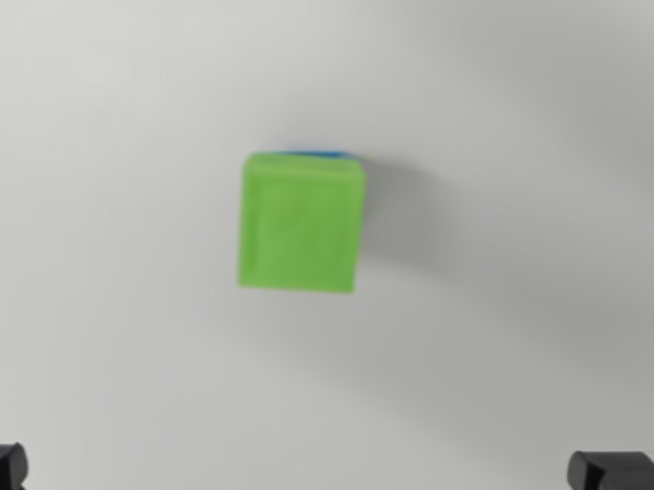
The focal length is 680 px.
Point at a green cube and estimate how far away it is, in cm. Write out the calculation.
Pixel: (302, 201)
Opposite edges: (240, 217), (361, 224)
Size in pixels = sqrt((361 - 240)^2 + (224 - 217)^2) = 121 px
Actual size ≈ 5.3 cm
Depth = focal length * actual size / size in pixels = 680 * 5.3 / 121 = 29.8 cm
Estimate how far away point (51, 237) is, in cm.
40.8
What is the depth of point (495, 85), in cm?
38.4
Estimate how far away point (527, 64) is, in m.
0.381
